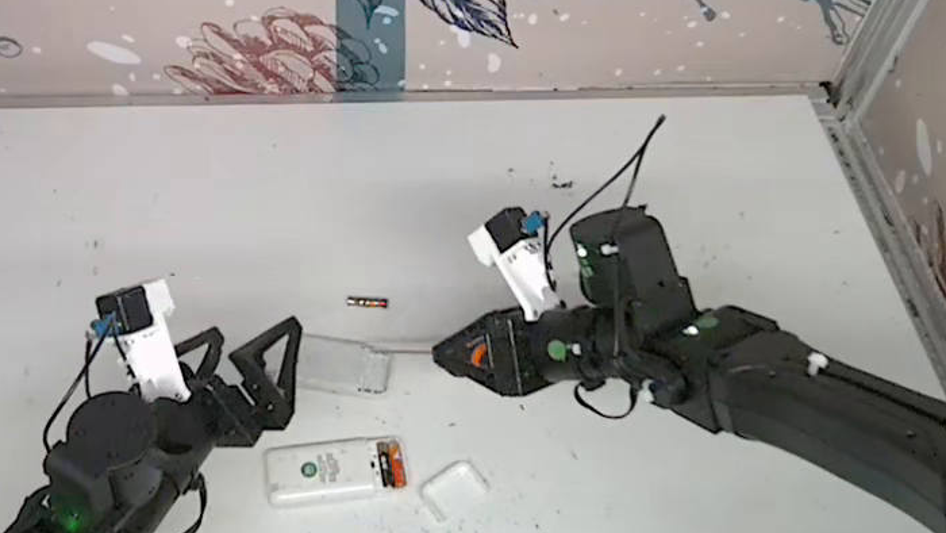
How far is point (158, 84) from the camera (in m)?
1.266
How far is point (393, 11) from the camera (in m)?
1.197
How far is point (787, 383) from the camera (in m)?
0.590
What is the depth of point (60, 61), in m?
1.244
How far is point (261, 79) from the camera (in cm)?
126.4
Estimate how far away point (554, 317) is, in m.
0.781
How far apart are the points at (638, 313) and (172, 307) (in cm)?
33.9
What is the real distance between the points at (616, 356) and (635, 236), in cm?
8.6
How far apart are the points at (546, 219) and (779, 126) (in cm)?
57.6
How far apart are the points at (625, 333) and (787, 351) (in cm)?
11.2
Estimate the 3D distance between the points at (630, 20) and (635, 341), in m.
0.613
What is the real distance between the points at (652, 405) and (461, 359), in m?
0.200
